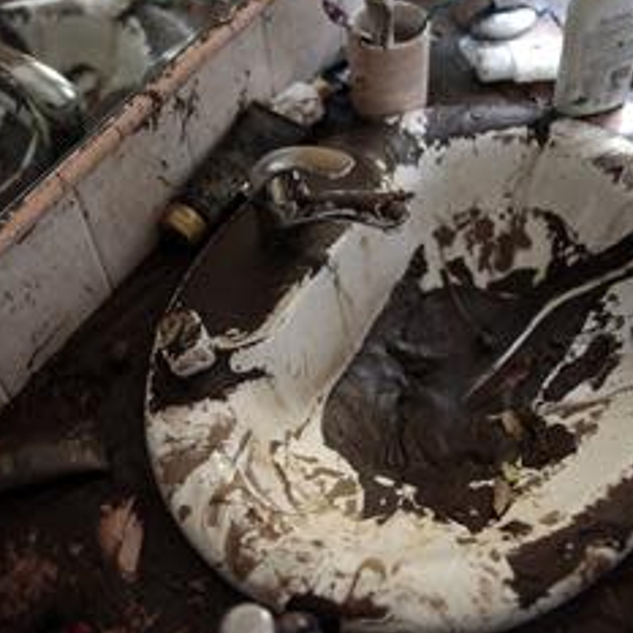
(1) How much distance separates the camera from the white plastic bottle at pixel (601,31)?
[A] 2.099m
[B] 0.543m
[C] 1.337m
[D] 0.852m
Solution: [D]
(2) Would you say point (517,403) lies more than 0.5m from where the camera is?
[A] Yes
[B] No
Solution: [A]
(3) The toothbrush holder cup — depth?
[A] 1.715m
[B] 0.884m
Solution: [B]
